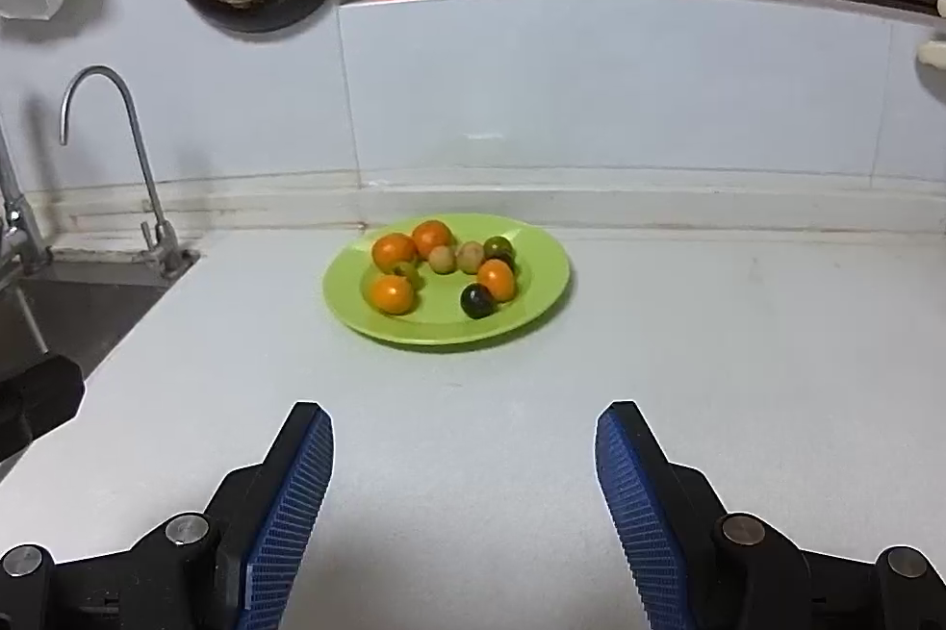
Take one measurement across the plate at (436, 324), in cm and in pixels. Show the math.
Physical size ≈ 21.8 cm
Edge pixels: (323, 280), (569, 280)
Apparent size = 569 − 323 = 246 px
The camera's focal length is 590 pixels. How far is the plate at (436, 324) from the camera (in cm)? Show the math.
Depth = focal length × physical size / apparent size = 590 × 21.8 / 246 = 52.3 cm
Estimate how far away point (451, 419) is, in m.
0.391
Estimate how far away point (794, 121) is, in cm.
54.5
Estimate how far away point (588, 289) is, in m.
0.520
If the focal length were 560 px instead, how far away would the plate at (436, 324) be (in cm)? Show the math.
Depth = focal length × physical size / apparent size = 560 × 21.8 / 246 = 49.6 cm
